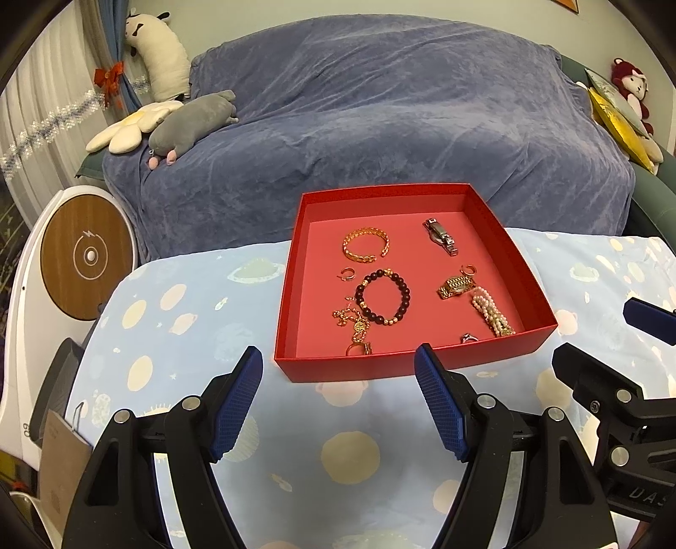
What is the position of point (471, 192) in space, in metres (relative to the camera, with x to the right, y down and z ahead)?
(0.184, -0.127, 0.316)

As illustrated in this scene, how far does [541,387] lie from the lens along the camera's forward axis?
177mm

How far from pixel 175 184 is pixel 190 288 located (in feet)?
2.158

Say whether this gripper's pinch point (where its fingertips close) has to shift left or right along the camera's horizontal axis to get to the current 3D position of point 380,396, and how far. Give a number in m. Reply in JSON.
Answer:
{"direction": "right", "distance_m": 0.034}

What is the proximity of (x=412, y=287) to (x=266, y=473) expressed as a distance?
23.2 centimetres

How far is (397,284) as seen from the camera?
0.279m

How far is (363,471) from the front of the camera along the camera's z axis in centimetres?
16.4

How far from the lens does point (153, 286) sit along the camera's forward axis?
335mm

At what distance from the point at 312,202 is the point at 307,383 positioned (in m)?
0.239

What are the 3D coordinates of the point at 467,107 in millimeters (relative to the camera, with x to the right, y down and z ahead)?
(491, -678, 743)

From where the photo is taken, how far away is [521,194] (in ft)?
2.136

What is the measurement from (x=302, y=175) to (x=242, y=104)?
69.8cm

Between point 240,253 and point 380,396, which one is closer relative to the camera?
point 380,396

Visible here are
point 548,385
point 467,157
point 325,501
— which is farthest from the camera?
point 467,157

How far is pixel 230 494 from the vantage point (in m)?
0.153

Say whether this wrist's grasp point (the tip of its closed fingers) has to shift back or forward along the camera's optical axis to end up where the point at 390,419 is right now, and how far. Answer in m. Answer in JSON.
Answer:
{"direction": "forward", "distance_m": 0.059}

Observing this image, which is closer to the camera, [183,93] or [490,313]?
[490,313]

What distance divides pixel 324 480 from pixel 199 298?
0.257 metres

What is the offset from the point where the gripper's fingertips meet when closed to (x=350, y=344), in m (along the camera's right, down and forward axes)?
(0.010, 0.022, 0.109)

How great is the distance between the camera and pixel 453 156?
0.633m

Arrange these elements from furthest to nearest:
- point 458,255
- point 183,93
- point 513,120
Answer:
point 183,93, point 513,120, point 458,255

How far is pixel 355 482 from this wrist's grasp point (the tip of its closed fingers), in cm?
12.1

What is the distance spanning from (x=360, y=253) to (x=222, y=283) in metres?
0.181

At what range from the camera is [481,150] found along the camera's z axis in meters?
0.611

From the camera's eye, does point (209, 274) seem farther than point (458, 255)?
Yes

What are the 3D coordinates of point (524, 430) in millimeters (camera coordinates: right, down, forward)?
(60, 48, 59)

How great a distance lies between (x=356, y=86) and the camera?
0.820m
